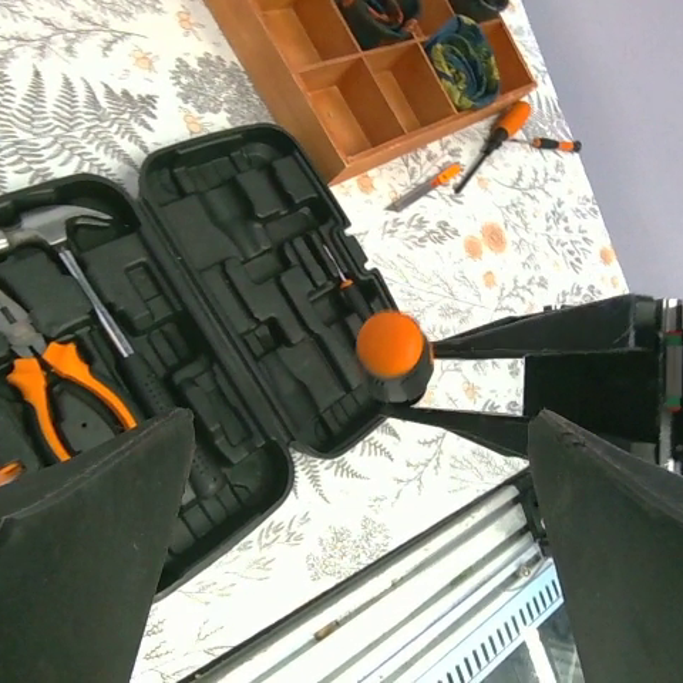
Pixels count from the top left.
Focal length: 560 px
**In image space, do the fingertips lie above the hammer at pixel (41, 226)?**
No

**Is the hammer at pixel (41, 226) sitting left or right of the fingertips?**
Left

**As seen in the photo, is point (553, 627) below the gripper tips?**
Yes

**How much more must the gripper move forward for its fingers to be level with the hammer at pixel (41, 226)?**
19.2 cm

